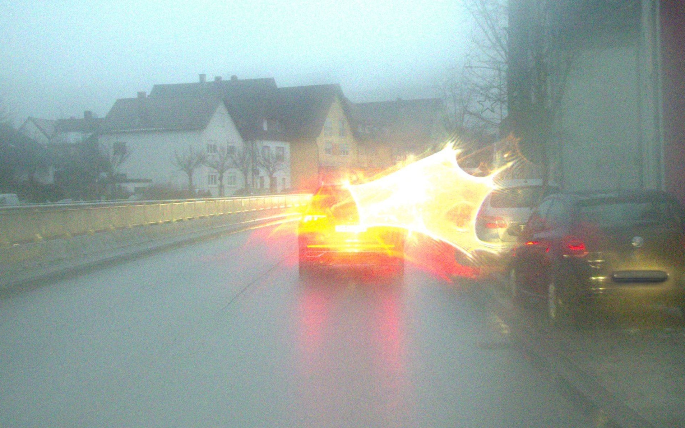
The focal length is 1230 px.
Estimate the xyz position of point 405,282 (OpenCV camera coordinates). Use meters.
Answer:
(1.02, 1.10, 19.97)

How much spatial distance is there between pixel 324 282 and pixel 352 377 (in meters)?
9.83

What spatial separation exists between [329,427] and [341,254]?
38.8ft

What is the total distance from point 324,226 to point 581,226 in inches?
310

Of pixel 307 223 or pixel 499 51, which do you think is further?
pixel 307 223

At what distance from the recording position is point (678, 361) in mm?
10626

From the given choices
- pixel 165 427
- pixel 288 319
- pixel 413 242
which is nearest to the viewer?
pixel 165 427

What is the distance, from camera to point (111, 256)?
81.9ft

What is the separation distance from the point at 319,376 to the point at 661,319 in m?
4.12

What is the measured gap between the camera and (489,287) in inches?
792

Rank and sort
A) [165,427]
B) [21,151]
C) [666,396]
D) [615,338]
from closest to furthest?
1. [165,427]
2. [666,396]
3. [615,338]
4. [21,151]

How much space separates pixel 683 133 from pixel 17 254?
41.7 ft

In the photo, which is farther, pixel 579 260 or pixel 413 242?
pixel 413 242

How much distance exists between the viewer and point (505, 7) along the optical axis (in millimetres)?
18731

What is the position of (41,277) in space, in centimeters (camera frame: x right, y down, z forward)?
(-463, 96, 1890)

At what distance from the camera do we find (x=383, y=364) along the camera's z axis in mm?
10895

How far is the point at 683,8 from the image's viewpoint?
23.8 m

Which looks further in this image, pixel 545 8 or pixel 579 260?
pixel 545 8

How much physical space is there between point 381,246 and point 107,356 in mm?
9421

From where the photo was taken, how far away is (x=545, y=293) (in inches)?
499

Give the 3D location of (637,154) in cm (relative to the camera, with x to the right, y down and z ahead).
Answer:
(904, -182, 3774)

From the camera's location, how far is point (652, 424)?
317 inches

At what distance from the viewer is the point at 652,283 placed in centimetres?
1246
